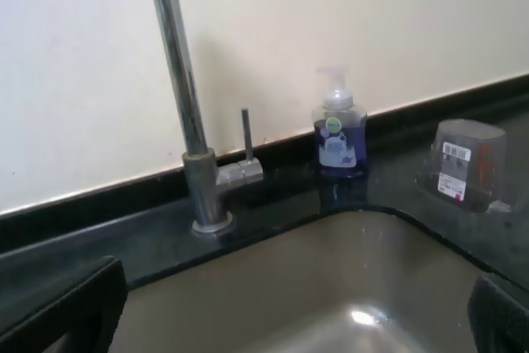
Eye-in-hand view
the faucet left/right of gripper: left
the sink basin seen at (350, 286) left-right relation to gripper: right
the soap bottle L-R distance from jaws: 5.1 cm right
TCP to the faucet along tool axis: 28.1 cm
